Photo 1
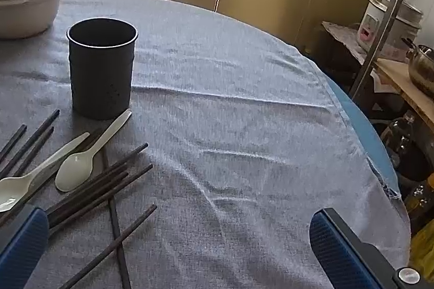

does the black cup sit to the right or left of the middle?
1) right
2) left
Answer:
2
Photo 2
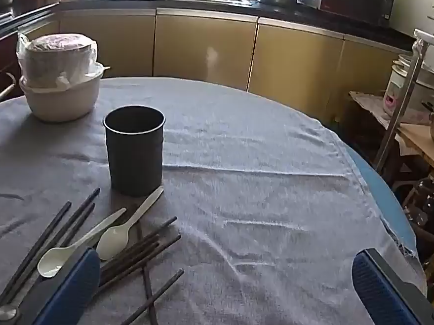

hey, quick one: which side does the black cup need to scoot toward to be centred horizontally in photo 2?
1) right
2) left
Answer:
1
